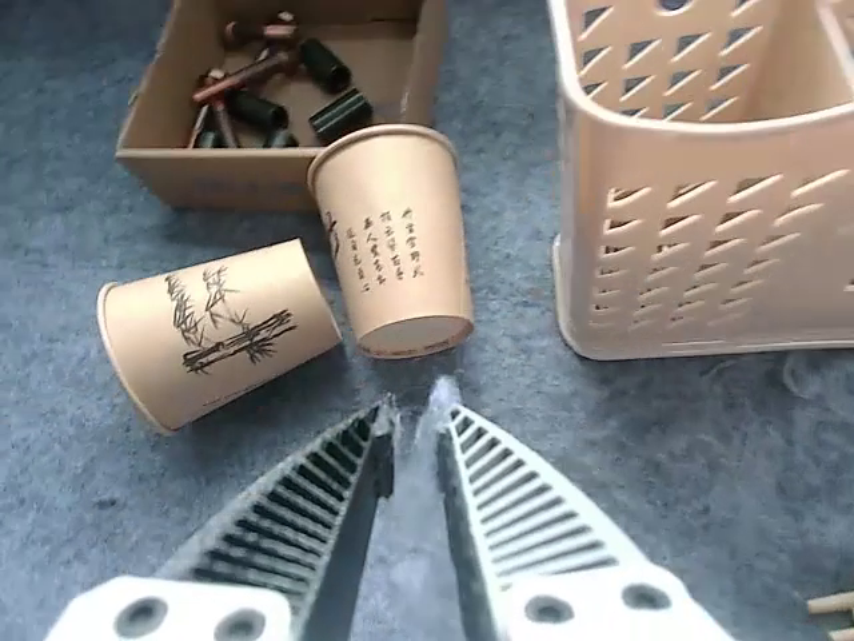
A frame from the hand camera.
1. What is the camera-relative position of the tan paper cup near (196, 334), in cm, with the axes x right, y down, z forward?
-9.4, 0.5, 24.9
